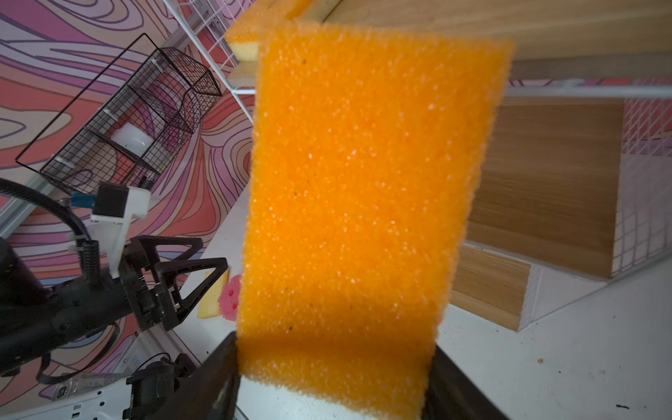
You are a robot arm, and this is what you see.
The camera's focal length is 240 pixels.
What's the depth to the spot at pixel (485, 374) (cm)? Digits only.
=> 35.8
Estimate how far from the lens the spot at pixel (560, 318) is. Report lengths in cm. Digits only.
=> 35.6
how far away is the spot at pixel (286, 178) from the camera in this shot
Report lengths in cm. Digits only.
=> 7.2
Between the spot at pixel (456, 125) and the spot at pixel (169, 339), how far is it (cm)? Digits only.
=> 78.9
